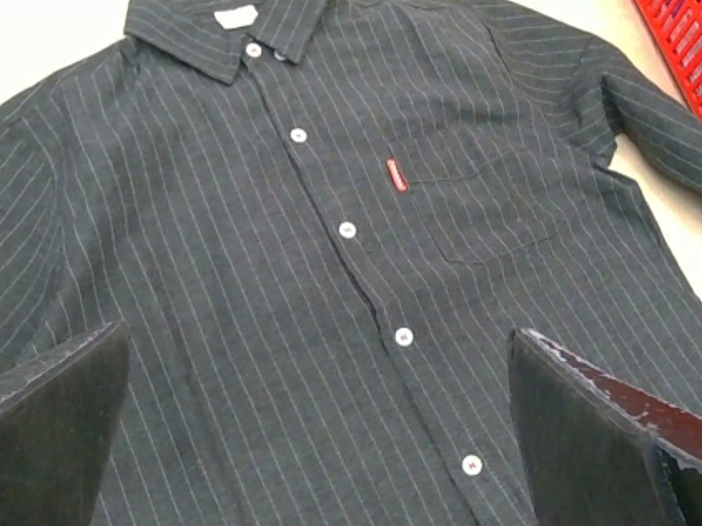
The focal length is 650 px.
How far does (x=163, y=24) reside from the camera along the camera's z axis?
49.5 centimetres

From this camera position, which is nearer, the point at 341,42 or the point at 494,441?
the point at 494,441

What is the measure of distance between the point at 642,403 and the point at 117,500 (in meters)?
0.340

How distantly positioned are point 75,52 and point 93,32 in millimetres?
24

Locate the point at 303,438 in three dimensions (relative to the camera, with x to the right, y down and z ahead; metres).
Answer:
(-0.029, 0.105, 0.395)

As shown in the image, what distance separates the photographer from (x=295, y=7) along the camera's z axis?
1.690 feet

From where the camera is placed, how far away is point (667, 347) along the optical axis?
45.7cm

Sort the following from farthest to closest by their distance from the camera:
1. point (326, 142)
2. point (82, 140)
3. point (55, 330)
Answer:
point (326, 142) > point (82, 140) > point (55, 330)

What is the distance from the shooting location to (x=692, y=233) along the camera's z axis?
502mm

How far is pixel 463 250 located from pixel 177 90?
0.785 ft

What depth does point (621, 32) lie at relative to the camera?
0.584 meters

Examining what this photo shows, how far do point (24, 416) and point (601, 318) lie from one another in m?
0.423

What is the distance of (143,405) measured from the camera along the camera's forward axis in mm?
386

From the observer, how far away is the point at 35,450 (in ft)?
0.342

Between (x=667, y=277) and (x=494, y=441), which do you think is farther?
(x=667, y=277)

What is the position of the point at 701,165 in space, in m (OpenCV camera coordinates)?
(0.259, -0.072, 0.474)

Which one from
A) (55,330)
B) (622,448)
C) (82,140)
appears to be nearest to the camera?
(622,448)

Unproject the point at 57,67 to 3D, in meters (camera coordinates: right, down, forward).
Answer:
(-0.221, -0.147, 0.478)

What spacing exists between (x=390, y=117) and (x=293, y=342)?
191 millimetres

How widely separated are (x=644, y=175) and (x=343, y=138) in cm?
24.6

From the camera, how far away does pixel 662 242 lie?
48.7 cm

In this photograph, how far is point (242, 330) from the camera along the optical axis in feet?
1.356
